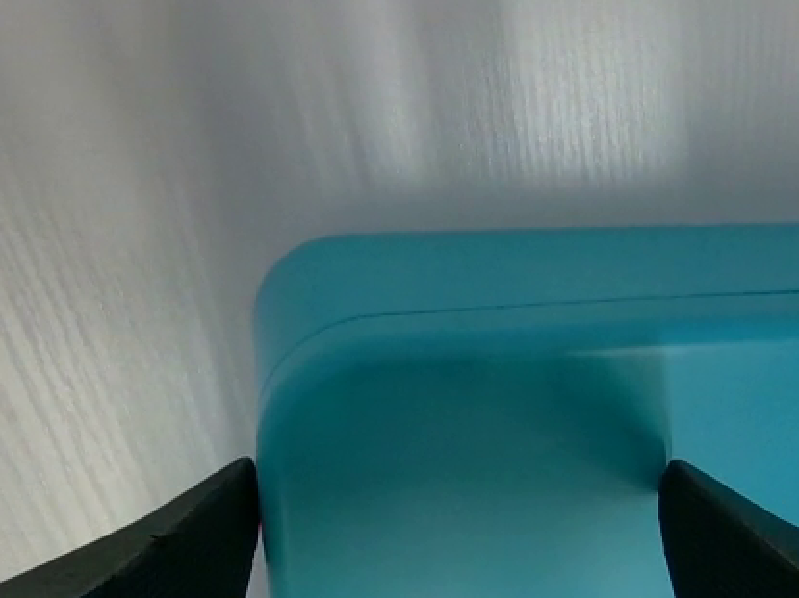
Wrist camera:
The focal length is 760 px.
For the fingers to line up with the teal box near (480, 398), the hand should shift 4 millimeters to the right.
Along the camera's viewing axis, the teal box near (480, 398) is 128 millimeters out.
